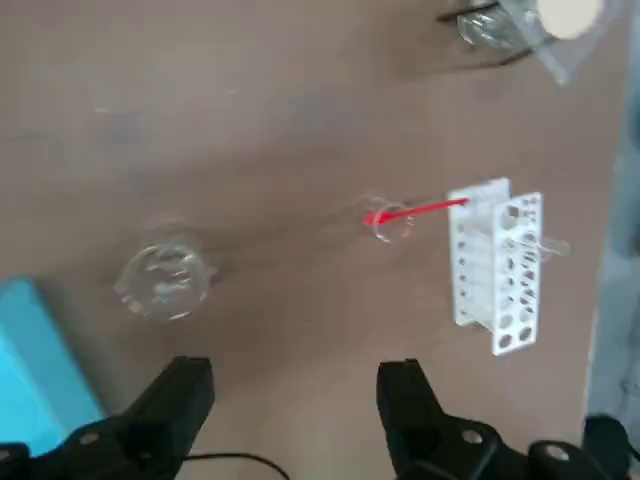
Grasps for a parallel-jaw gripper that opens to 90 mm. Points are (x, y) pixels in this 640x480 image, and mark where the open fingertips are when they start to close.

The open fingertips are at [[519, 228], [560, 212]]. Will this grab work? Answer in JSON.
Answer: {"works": false, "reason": "misses"}

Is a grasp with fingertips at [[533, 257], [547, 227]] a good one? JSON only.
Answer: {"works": true}

